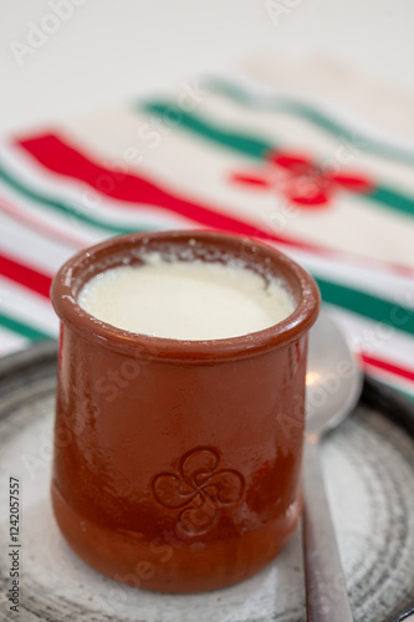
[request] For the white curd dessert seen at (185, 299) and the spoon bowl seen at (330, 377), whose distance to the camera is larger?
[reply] It's the spoon bowl.
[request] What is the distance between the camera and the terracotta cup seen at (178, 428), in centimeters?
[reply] The camera is 35.7 cm from the terracotta cup seen at (178, 428).
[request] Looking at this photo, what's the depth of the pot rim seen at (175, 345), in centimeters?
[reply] About 34.7 cm from the camera.
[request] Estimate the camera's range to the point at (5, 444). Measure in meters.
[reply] Roughly 0.419 m.
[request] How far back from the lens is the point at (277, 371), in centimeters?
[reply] Looks like 36.2 cm.
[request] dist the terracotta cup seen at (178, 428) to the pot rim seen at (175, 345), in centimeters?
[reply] Best guess: 2.4 cm.
